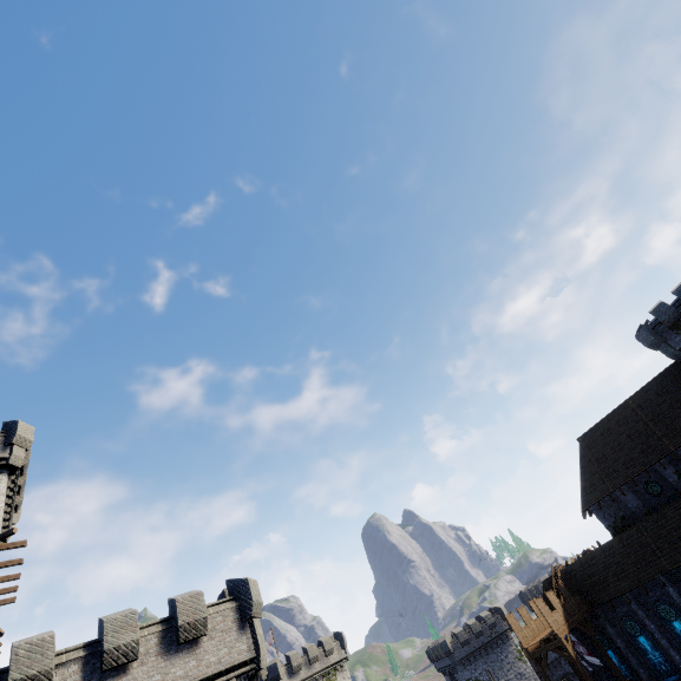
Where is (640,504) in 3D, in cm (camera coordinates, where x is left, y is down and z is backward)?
(-2547, 1401, -3204)

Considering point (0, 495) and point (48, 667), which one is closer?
point (48, 667)

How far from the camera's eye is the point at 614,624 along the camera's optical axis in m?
30.1

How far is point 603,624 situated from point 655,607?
14.0 feet

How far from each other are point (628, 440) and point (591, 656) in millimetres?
17412

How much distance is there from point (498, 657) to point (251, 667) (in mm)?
54606

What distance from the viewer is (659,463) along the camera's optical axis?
3120 cm

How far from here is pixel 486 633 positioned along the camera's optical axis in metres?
55.9

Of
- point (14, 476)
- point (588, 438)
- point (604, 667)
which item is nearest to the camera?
point (14, 476)

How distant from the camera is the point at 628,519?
32670mm

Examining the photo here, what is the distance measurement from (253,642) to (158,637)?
4524 millimetres

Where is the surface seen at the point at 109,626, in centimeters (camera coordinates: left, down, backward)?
(998, 1236, -1609)

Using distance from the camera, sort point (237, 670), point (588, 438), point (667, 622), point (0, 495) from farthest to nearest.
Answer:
point (588, 438), point (667, 622), point (0, 495), point (237, 670)

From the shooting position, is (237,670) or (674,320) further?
(674,320)

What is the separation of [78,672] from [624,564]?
37212 millimetres

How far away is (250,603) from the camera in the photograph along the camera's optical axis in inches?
768

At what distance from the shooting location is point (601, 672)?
30.0m

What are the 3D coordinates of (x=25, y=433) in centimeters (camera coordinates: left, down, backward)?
(2166, 646, -2577)

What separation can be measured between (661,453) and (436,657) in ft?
163

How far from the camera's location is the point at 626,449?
34.1 m

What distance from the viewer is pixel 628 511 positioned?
3274 cm

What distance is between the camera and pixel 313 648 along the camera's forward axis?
159ft

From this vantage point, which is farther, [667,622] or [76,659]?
[667,622]
